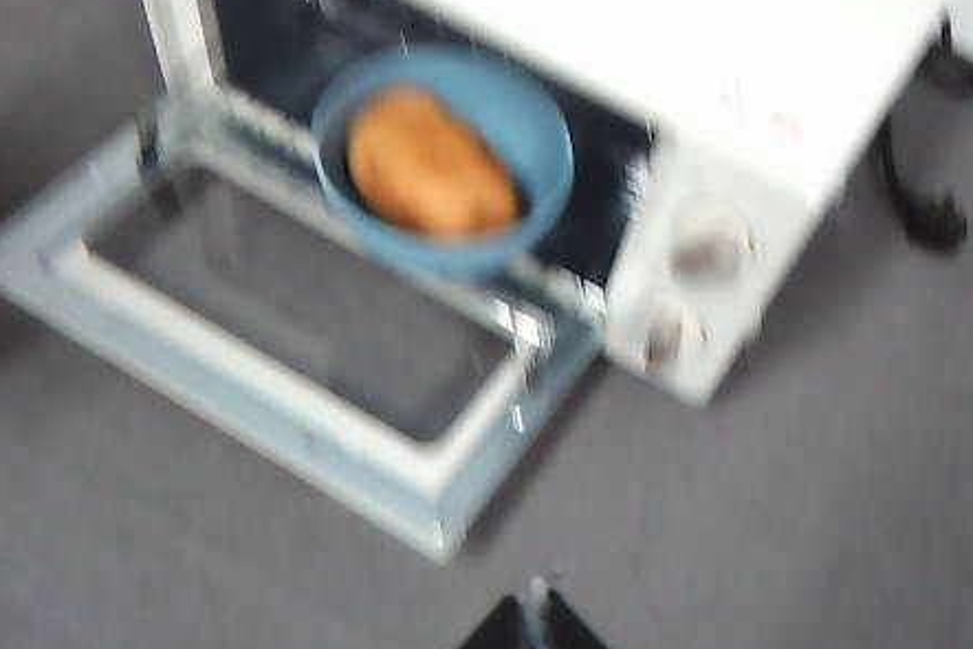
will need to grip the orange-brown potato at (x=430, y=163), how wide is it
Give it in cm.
6.0 cm.

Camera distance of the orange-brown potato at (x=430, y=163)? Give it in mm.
450 mm.

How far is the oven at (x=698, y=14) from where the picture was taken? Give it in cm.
42.4 cm.

